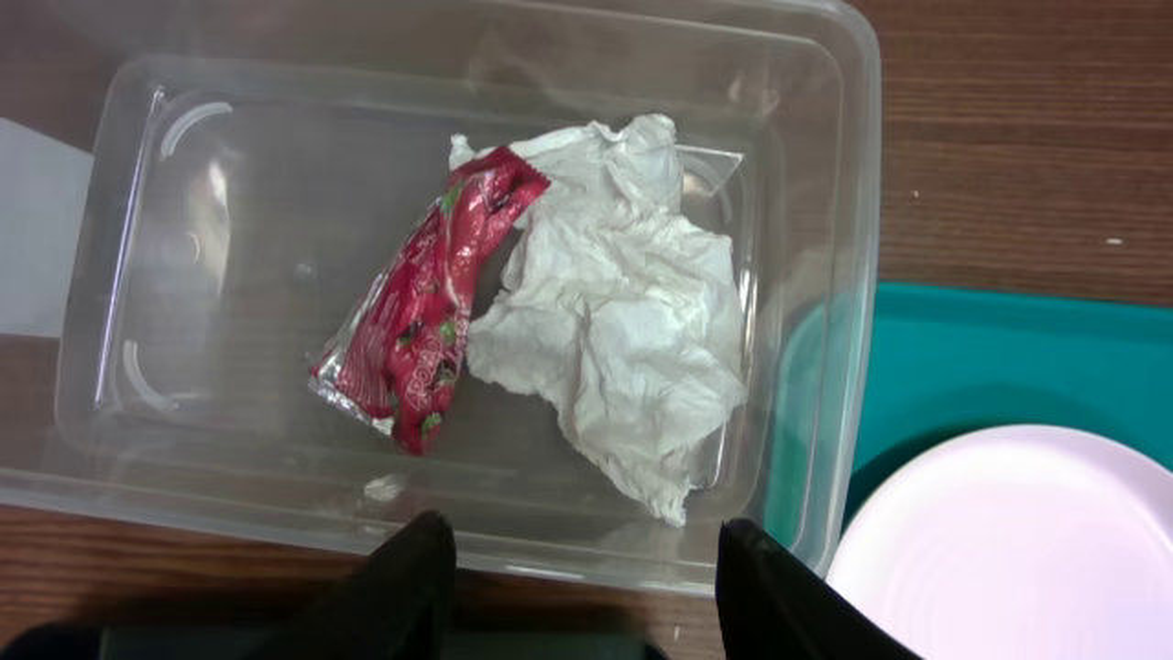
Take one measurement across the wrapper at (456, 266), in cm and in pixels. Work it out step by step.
Actual size ~ 13.1 cm
Opposite edges: (362, 420), (523, 160)
Apparent size = sqrt((523 - 362)**2 + (420 - 160)**2) = 306 px
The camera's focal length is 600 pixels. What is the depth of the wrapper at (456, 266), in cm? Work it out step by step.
Distance from the camera = focal length * actual size / apparent size = 600 * 13.1 / 306 = 25.7 cm
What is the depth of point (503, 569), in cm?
26.3
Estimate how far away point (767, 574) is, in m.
0.07
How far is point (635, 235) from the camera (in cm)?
25.4
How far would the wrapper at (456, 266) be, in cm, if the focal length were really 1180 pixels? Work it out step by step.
Distance from the camera = focal length * actual size / apparent size = 1180 * 13.1 / 306 = 50.5 cm
